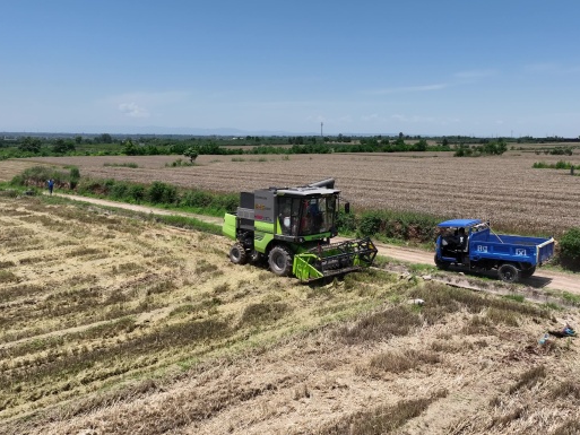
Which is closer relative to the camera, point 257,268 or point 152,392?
point 152,392

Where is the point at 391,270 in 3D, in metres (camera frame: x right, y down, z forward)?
(3.41, 1.78, 17.45)

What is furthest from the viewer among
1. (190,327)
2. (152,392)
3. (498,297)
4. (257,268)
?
(257,268)

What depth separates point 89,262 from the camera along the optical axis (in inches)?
718

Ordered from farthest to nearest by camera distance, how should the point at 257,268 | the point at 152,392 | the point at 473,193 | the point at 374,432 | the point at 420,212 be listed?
the point at 473,193, the point at 420,212, the point at 257,268, the point at 152,392, the point at 374,432

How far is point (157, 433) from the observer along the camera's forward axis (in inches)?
300

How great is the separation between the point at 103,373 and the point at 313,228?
25.9 feet

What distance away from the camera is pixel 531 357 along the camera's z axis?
10172 mm

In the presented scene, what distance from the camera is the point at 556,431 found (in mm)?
7491

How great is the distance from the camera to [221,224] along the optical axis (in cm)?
2675

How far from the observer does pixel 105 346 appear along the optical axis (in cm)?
1085

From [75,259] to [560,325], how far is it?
15.4 m

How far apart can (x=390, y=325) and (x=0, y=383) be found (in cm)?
766

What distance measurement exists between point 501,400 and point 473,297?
5516 mm

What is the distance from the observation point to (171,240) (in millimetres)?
22397

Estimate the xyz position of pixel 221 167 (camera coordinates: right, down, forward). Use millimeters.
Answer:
(-8693, -6284, 66667)

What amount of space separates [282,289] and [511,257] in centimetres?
680

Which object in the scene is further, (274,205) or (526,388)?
(274,205)

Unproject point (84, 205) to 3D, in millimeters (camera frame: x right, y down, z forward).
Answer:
(-13047, -788, 33801)

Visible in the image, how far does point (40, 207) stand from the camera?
3222cm

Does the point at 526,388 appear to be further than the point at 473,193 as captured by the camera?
No

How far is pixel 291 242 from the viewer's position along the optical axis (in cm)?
1581

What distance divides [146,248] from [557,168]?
173ft
